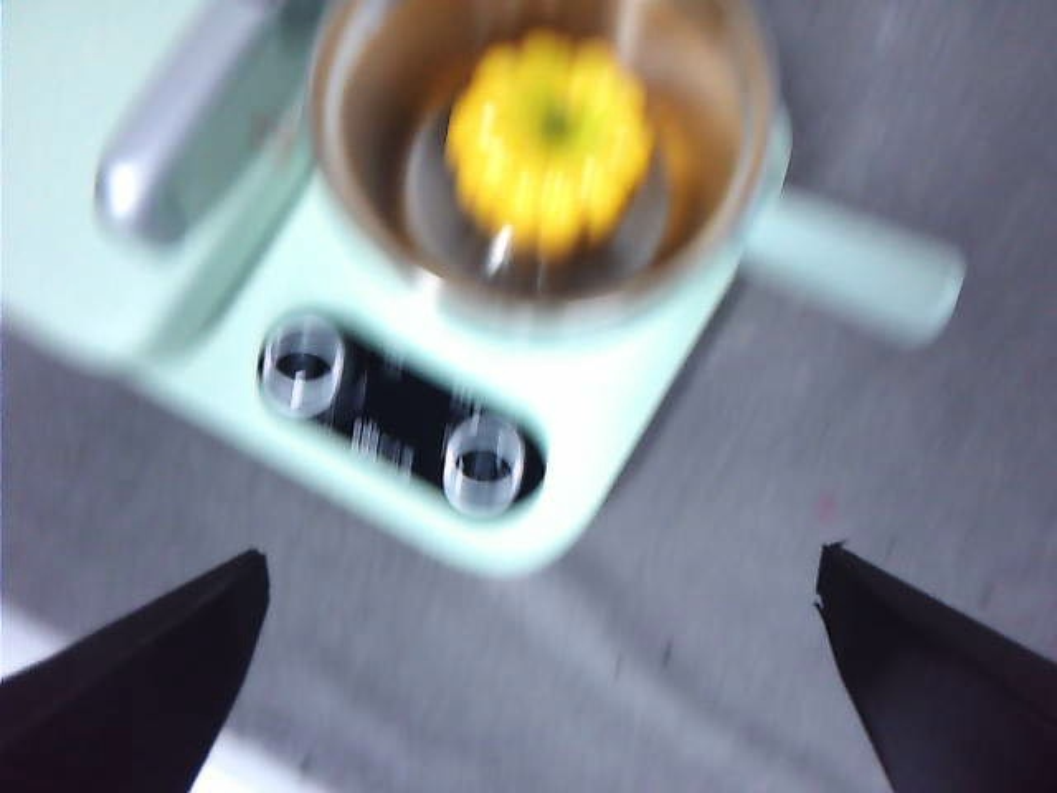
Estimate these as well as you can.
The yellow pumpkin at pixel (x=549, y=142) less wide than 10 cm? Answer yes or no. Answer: yes
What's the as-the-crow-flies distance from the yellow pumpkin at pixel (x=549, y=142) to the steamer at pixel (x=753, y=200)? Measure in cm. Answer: 8.2
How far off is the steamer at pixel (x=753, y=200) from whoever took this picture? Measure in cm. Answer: 24.6
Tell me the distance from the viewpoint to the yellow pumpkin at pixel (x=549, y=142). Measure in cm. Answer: 28.1
